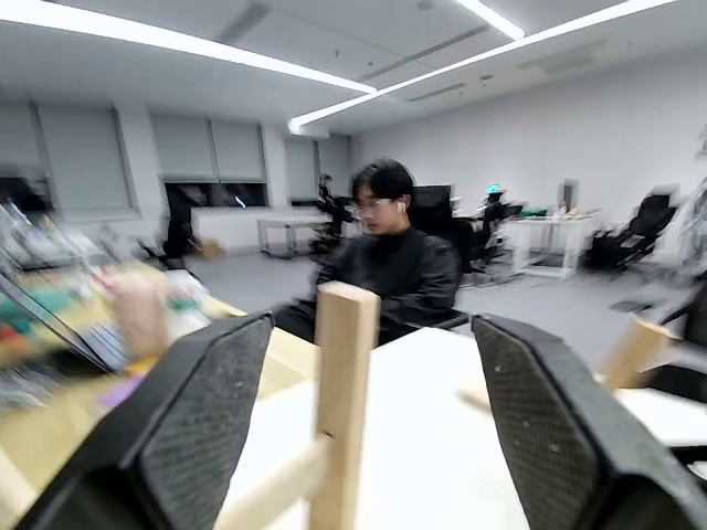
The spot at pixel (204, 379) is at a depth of 0.064m.
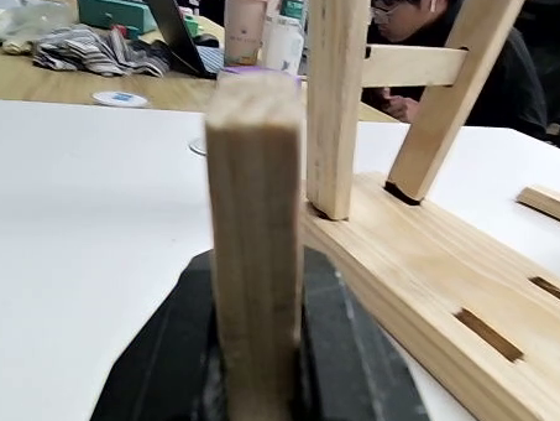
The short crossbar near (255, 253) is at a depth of 0.056m.
